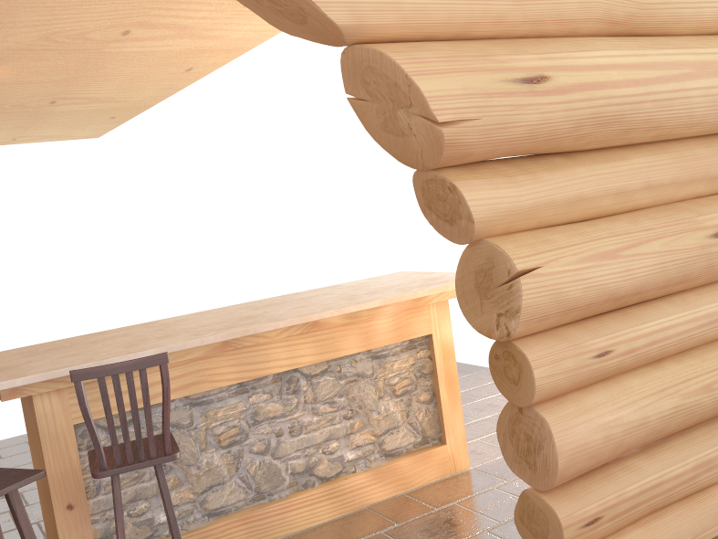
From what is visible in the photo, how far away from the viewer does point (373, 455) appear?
16.6 ft

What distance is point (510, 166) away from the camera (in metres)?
3.53

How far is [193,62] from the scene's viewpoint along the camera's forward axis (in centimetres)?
618

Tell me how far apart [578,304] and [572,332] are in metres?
0.14

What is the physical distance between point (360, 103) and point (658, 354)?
73.0 inches

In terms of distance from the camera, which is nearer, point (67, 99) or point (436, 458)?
point (436, 458)

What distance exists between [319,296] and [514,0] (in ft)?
8.47

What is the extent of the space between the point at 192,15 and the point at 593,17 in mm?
2330

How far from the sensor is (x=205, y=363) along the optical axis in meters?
4.45

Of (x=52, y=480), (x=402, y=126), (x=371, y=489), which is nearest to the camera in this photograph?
(x=402, y=126)

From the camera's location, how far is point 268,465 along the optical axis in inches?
184

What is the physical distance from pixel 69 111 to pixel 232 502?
4778 millimetres

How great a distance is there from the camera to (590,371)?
3.58m

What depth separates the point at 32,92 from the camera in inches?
259

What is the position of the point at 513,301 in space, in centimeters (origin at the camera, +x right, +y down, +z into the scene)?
(65, 13, 338)

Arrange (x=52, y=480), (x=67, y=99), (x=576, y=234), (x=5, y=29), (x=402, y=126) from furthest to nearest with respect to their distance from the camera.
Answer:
1. (x=67, y=99)
2. (x=5, y=29)
3. (x=52, y=480)
4. (x=576, y=234)
5. (x=402, y=126)

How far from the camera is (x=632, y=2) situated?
374cm

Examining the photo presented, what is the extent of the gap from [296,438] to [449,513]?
0.99 m

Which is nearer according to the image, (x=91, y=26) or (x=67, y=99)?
(x=91, y=26)

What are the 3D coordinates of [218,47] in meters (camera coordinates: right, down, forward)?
(-0.98, -1.55, 5.73)

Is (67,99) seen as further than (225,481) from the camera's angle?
Yes

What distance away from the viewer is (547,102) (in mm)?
3371

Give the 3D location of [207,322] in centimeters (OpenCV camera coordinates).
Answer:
(-91, 32, 491)
